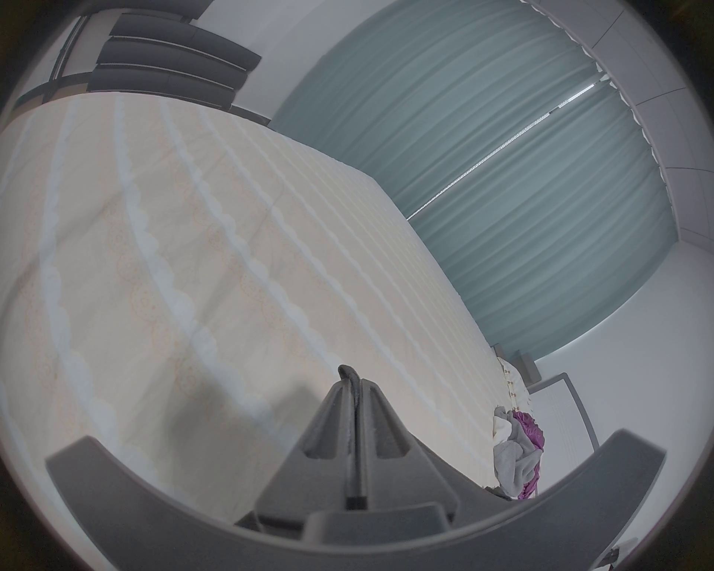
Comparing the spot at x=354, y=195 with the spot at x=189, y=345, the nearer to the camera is the spot at x=189, y=345.
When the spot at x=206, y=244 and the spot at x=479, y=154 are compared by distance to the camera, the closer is the spot at x=206, y=244.
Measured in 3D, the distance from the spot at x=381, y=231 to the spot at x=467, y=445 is fifty-four centimetres.
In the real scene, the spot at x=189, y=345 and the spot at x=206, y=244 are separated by nine centimetres, point to point.
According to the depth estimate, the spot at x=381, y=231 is fifty-three centimetres from the camera.
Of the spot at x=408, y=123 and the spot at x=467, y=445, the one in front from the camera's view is the spot at x=467, y=445.
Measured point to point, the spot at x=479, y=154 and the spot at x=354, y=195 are one hundred twelve centimetres apart.
